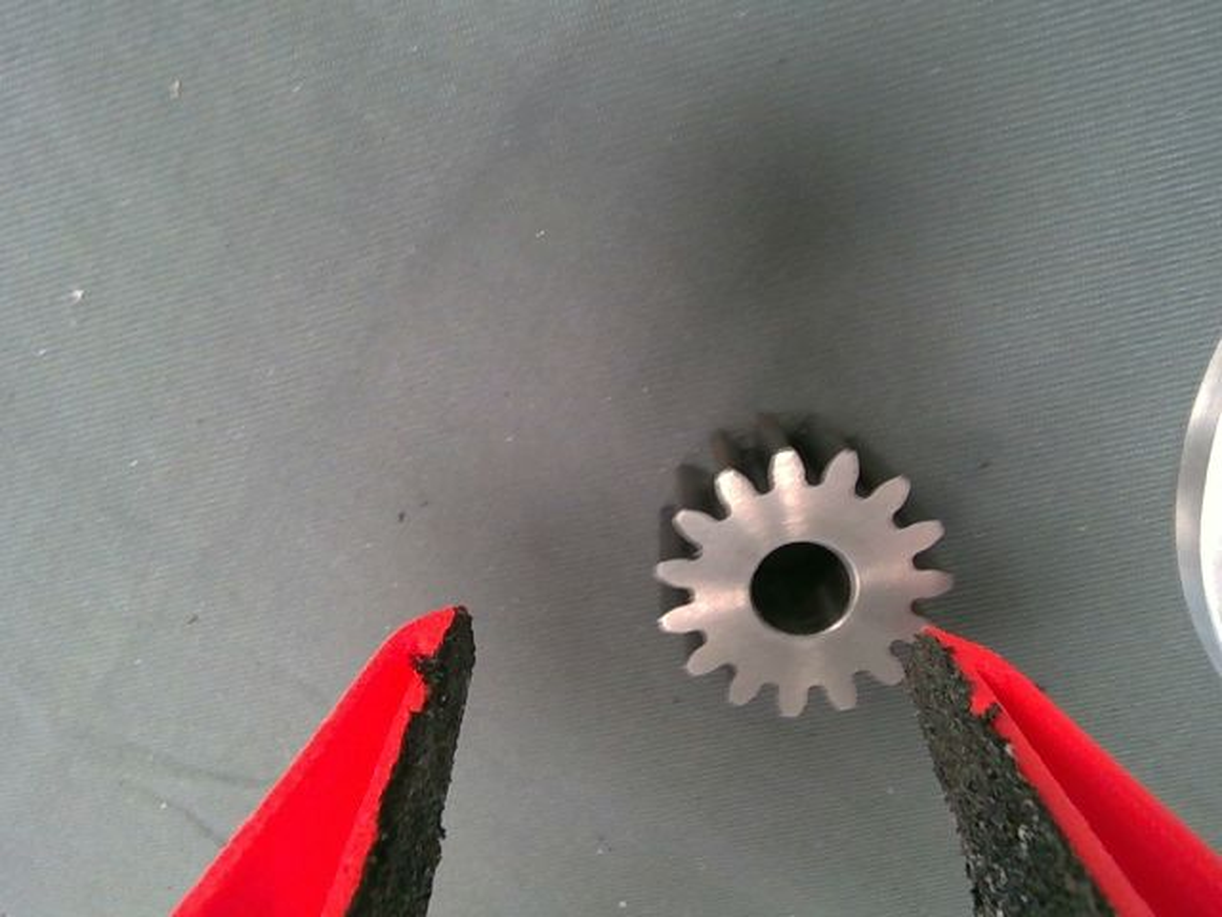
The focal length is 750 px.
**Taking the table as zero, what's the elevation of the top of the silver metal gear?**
about 24 millimeters

